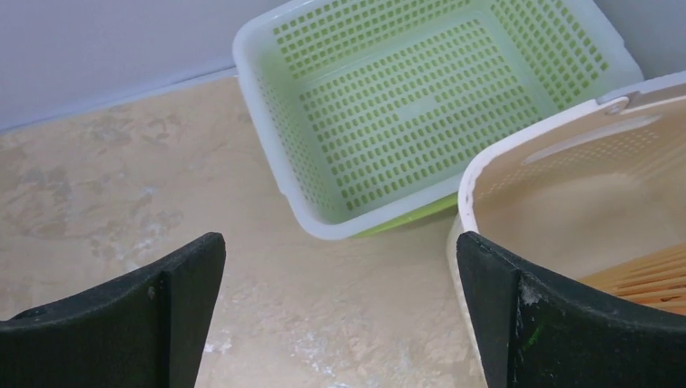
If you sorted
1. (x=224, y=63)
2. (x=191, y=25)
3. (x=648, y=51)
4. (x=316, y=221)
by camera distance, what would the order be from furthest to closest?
(x=224, y=63) → (x=191, y=25) → (x=648, y=51) → (x=316, y=221)

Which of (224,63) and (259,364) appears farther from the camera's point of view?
(224,63)

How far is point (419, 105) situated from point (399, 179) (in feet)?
0.326

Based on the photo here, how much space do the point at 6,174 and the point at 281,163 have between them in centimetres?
44.5

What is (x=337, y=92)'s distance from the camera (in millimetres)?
504

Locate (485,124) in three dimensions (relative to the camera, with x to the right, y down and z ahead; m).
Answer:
(0.170, -0.083, 0.468)

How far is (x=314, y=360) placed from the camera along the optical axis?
1.393 ft

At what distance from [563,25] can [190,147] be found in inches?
18.21

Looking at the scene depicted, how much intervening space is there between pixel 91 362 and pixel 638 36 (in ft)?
1.794

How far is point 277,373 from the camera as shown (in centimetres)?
42.5

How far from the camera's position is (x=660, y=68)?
1.317ft

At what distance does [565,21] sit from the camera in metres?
0.405

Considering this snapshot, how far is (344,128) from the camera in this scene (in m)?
0.489

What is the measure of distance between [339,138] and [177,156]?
0.218 m

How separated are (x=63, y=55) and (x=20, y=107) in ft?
0.440

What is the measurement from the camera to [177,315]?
0.349 ft

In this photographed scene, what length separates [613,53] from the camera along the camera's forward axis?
369 mm

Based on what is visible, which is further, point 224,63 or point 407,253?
point 224,63

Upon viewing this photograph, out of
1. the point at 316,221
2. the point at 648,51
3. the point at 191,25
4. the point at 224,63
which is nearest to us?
the point at 316,221

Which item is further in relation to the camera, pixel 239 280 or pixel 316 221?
pixel 239 280

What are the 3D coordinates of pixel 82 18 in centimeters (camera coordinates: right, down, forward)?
(-29.5, -19.8, 43.9)

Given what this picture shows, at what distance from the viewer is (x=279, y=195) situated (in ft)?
1.589

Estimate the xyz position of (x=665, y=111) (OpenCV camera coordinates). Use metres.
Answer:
(0.250, -0.064, 0.299)
